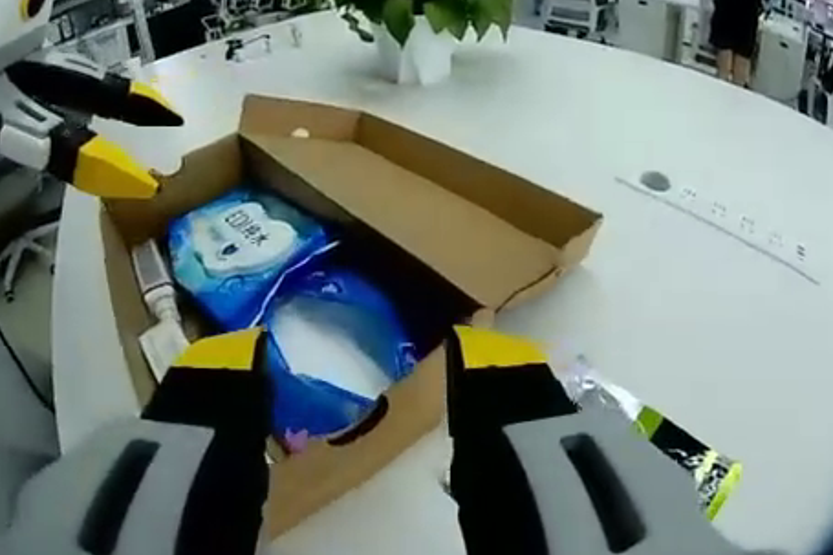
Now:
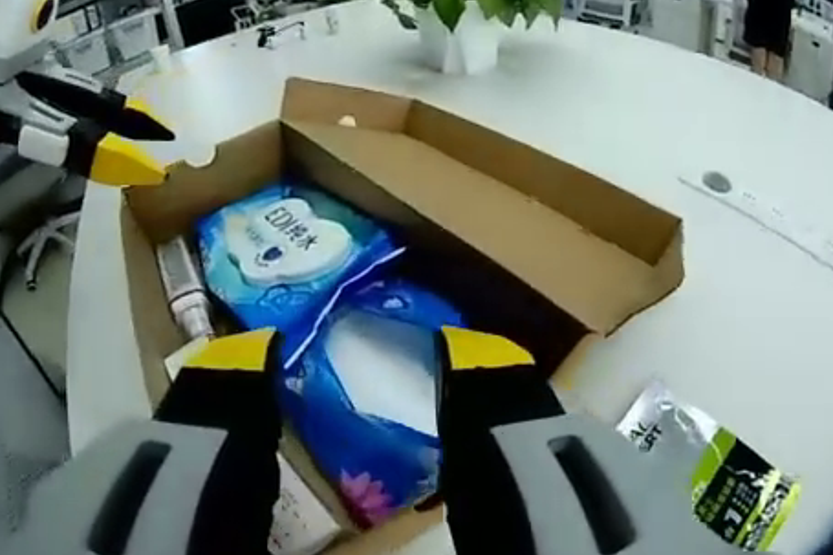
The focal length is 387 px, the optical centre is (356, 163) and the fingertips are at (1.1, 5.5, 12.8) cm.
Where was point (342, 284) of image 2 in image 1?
[285, 272]
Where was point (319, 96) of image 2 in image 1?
[274, 110]
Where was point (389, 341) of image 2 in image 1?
[324, 319]
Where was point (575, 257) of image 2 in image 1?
[490, 247]
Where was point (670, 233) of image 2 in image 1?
[586, 226]
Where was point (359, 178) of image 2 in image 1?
[304, 185]
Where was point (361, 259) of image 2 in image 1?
[302, 250]
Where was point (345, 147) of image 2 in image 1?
[294, 157]
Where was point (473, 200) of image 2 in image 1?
[404, 201]
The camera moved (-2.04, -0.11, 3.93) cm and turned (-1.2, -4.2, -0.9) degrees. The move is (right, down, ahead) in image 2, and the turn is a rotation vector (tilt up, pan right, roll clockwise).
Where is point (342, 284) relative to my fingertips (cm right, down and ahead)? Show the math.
Same point in image 1: (285, 272)
Lens distortion: too large to triangulate
Depth ≈ 19.9 cm
Right of the camera ≈ -0.8 cm
Down from the camera ≈ 6.5 cm
From the fingertips = (right, down, depth) - fingertips = (-0.8, 6.5, 19.9) - (1.1, 5.5, 12.8) = (-1.9, 1.0, 7.1) cm
Would the fingertips close on that exact spot? no
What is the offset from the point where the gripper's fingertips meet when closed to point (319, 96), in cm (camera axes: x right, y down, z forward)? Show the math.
Same point in image 1: (274, 110)
Lens distortion: too large to triangulate
Depth ≈ 35.0 cm
Right of the camera ≈ -3.4 cm
Down from the camera ≈ -6.2 cm
From the fingertips = (right, down, depth) - fingertips = (-3.4, -6.2, 35.0) - (1.1, 5.5, 12.8) = (-4.5, -11.7, 22.2) cm
Would the fingertips close on that exact spot? no
